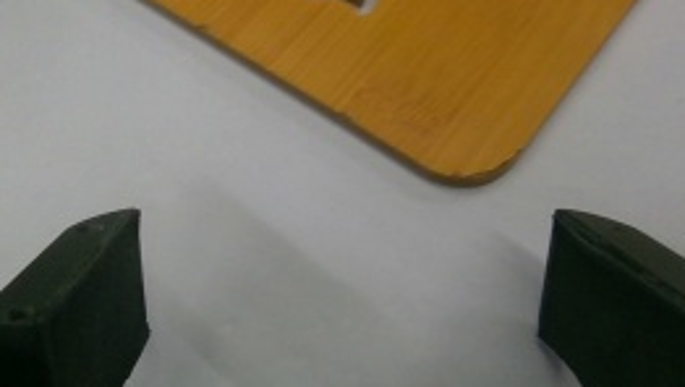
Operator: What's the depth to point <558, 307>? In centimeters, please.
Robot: It's roughly 9.0 centimeters from the lens.
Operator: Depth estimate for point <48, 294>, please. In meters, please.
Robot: Around 0.064 meters.
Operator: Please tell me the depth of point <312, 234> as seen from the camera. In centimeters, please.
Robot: The depth is 11.7 centimeters.
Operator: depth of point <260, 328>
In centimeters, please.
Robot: Roughly 11.0 centimeters.
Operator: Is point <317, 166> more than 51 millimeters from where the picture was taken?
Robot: yes
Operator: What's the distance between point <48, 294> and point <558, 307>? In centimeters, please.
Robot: They're about 7.3 centimeters apart.
